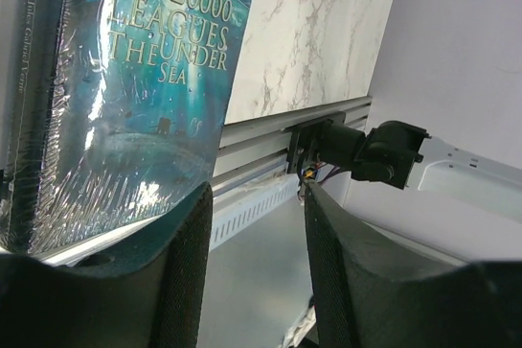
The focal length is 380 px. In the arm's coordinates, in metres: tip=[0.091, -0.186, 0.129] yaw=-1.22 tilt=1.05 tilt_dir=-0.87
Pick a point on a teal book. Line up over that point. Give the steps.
Teal book: pixel (131, 75)
Going straight down, the gripper lands at: (95, 125)
Error right in the image ≈ 0.028 m
Error up in the image ≈ 0.018 m
Image right, in the arm's axes = (cos(yaw), sin(yaw)) = (cos(-1.22), sin(-1.22)) = (0.344, -0.939)
Image up, in the arm's axes = (-sin(yaw), cos(yaw)) = (0.939, 0.344)
Move = error right · image right + error up · image up = 0.028 · (0.344, -0.939) + 0.018 · (0.939, 0.344) = (0.027, -0.020) m
Target = tip + move = (0.091, -0.186) + (0.027, -0.020) = (0.118, -0.206) m
Length of the move = √(0.027² + (-0.020)²) = 0.034 m
Lined up to begin with (within 0.02 m)? 0.034 ≥ 0.02, so no
